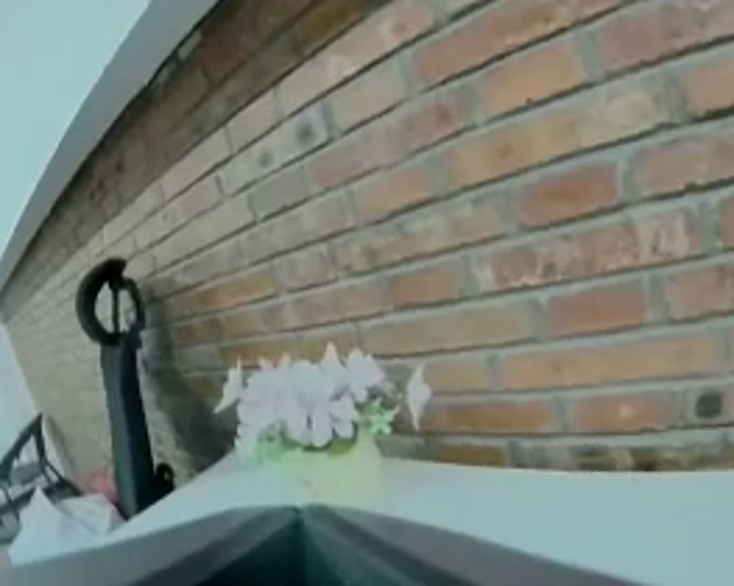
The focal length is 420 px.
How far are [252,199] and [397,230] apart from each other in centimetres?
25.8

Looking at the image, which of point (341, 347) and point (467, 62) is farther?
point (341, 347)

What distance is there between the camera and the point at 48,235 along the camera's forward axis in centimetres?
123.5

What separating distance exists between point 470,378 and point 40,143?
100.1 centimetres

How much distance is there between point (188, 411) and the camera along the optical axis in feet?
3.140

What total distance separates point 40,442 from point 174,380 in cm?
191.2

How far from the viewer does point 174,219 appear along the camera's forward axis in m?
0.771

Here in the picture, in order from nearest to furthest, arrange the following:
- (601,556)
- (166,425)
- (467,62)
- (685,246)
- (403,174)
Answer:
(601,556) → (685,246) → (467,62) → (403,174) → (166,425)

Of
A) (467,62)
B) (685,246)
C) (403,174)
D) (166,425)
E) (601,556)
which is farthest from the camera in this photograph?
(166,425)

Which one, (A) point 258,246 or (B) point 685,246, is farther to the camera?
(A) point 258,246

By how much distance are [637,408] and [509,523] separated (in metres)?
0.187

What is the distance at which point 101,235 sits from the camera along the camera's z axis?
38.84 inches

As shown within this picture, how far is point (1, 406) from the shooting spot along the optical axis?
7.103 feet

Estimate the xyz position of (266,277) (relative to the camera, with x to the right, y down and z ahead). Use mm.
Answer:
(-164, -26, 670)

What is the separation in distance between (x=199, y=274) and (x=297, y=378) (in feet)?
1.426

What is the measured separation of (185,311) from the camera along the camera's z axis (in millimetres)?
837

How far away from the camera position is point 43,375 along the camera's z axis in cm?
187.1

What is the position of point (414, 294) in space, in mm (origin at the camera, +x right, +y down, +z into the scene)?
(61, 2, 534)

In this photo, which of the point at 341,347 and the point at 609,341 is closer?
the point at 609,341

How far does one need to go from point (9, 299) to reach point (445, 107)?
8.597 ft

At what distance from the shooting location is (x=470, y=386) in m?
0.525

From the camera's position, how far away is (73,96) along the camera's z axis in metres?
0.604

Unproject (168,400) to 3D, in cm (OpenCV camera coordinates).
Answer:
(-51.9, 28.8, 100.6)
